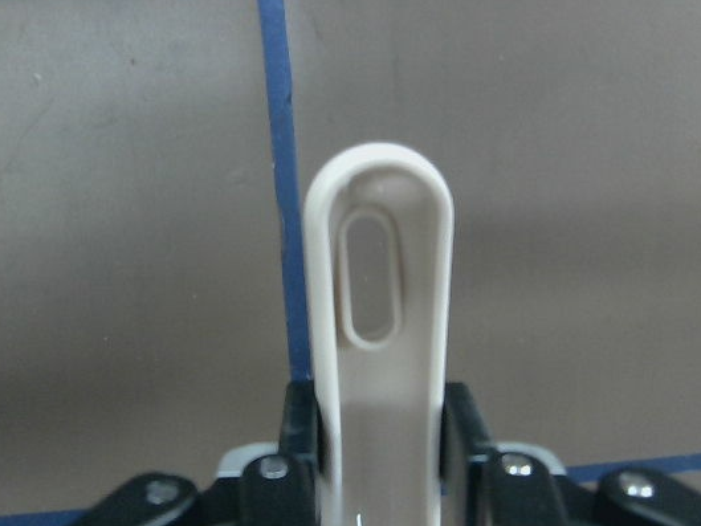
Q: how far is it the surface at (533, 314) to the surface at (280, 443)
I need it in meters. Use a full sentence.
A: A string stretched from the surface at (533, 314) to the surface at (280, 443) would measure 0.192 m.
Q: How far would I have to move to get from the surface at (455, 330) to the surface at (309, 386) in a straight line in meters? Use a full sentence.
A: In the real scene, the surface at (455, 330) and the surface at (309, 386) are separated by 0.145 m, point to point.
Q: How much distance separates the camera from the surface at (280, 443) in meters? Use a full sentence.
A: The distance from the camera to the surface at (280, 443) is 0.124 m.
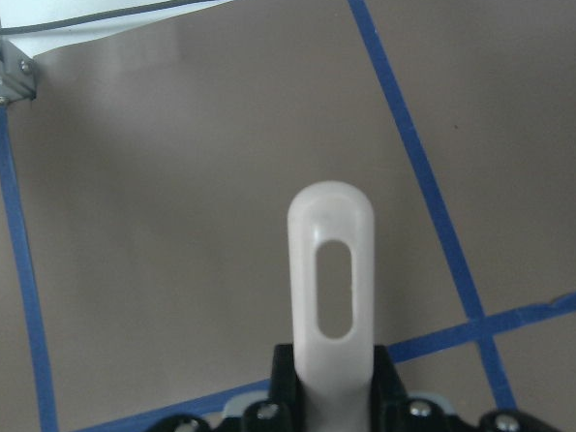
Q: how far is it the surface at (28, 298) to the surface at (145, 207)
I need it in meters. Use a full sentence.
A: A string stretched from the surface at (28, 298) to the surface at (145, 207) would measure 0.087 m.
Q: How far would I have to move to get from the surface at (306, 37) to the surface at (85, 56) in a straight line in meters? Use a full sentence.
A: In the real scene, the surface at (306, 37) and the surface at (85, 56) are separated by 0.145 m, point to point.
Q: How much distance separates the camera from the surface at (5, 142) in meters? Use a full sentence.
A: The distance from the camera to the surface at (5, 142) is 0.289 m.
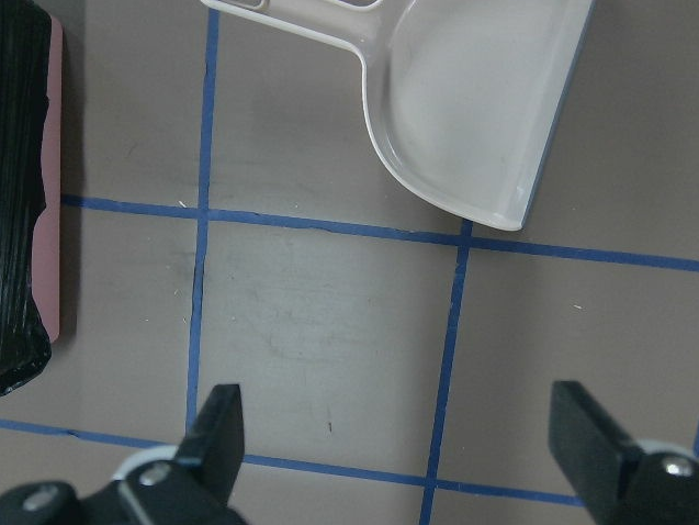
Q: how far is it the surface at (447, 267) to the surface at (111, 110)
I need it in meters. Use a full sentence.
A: A string stretched from the surface at (447, 267) to the surface at (111, 110) would measure 0.332 m.
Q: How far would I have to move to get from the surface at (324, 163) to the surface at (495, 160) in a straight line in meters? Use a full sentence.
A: In the real scene, the surface at (324, 163) and the surface at (495, 160) are separated by 0.148 m, point to point.
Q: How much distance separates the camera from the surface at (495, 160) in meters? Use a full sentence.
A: The distance from the camera to the surface at (495, 160) is 0.435 m.
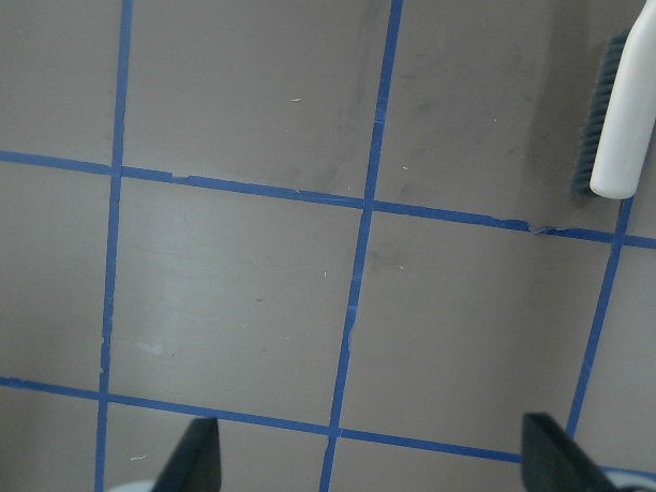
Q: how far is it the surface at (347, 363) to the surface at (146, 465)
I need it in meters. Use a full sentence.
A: A string stretched from the surface at (347, 363) to the surface at (146, 465) would measure 0.249 m.
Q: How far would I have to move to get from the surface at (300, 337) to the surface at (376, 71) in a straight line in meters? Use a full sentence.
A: In the real scene, the surface at (300, 337) and the surface at (376, 71) are separated by 0.264 m, point to point.
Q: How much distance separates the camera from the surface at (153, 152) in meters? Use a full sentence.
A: The distance from the camera to the surface at (153, 152) is 0.475 m.
